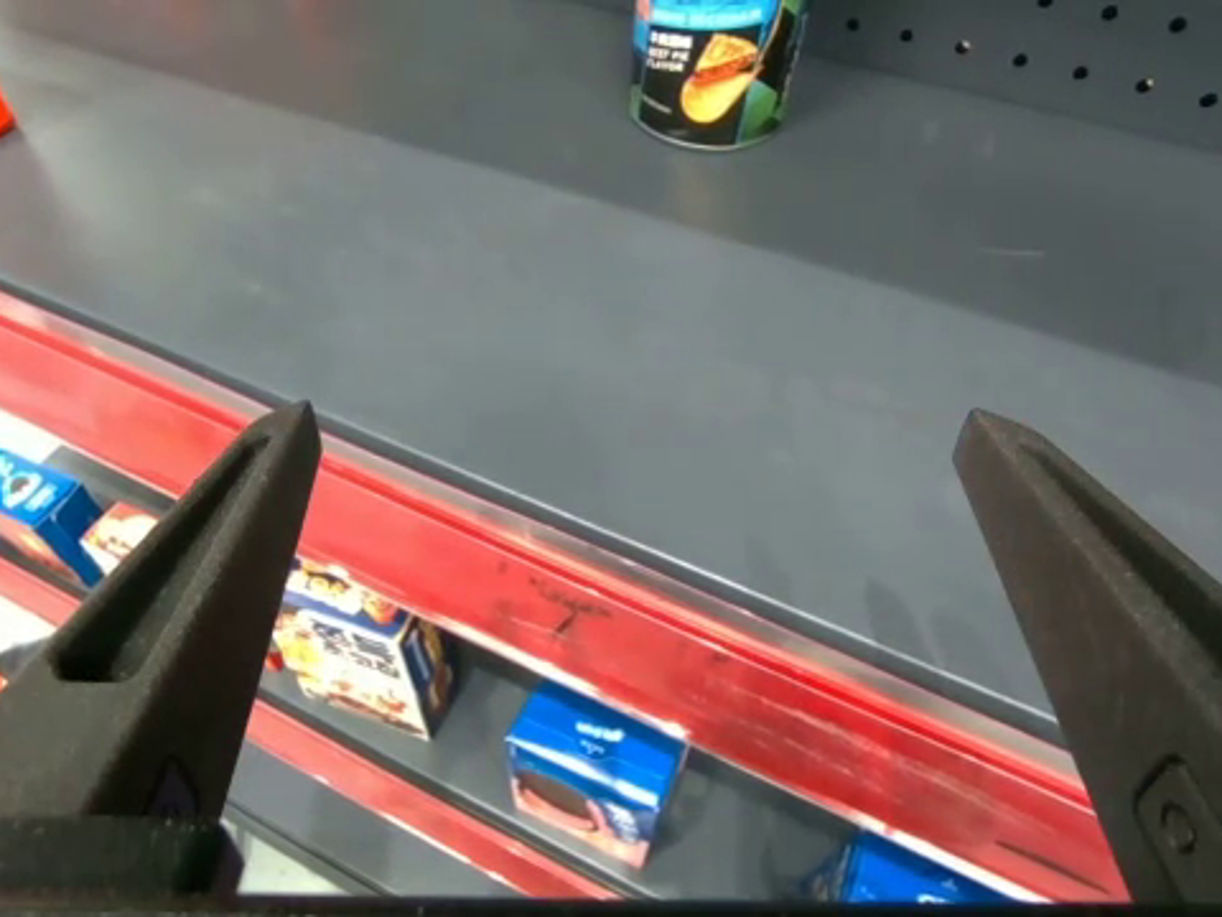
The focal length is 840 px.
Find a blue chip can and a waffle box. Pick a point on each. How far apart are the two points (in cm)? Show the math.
Blue chip can: pixel (716, 47), depth ≈ 32.9 cm
Waffle box: pixel (596, 765), depth ≈ 46.4 cm
Difference in the image plane ≈ 33.5 cm
Depth difference = 46.4 - 32.9 = 13.5 cm
Distance = √(difference in the image plane² + depth difference²) = √(33.5² + 13.5²) = 36.1 cm
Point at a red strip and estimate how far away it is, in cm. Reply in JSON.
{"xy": [777, 714], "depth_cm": 25.1}
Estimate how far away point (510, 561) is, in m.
0.263
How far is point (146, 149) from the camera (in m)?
0.349
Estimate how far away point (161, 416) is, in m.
0.283
